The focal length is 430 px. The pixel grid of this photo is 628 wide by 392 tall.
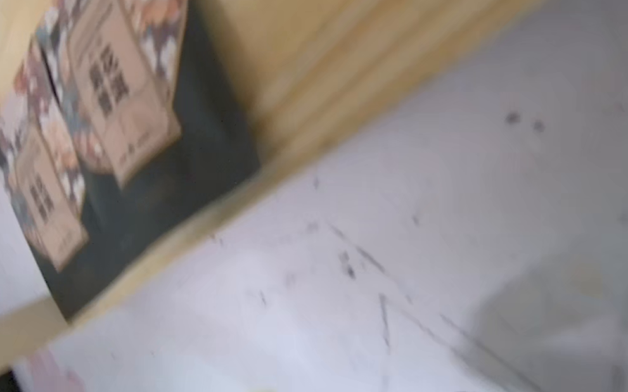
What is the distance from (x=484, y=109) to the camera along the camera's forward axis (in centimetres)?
9.0

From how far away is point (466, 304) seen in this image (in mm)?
105

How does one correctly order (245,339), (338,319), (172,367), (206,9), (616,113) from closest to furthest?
(616,113), (206,9), (338,319), (245,339), (172,367)

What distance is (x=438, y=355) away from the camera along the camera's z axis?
0.113 meters

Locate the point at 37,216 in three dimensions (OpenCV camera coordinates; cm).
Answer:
(-11.8, 0.8, 17.5)

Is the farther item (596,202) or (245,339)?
(245,339)

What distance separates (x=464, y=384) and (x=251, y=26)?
96 mm

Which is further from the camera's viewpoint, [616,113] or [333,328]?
[333,328]

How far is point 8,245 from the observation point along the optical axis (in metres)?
0.293

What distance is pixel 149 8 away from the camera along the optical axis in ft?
0.338

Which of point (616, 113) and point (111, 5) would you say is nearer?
point (616, 113)

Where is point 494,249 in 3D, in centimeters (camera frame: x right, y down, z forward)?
(4.0, 1.1, 9.7)

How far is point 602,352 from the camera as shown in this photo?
91 mm

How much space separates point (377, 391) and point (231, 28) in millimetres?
103

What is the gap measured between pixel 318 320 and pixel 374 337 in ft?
0.064

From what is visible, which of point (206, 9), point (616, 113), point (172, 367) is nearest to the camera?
point (616, 113)

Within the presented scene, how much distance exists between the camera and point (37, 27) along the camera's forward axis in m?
0.148

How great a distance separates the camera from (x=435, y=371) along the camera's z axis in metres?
0.115

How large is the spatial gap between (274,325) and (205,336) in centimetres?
4.4

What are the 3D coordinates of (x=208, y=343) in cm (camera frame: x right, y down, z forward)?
(-4.4, 5.6, 17.5)

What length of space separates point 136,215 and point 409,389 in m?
0.092

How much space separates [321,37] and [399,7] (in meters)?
0.017

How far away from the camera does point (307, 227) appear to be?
12.7 cm
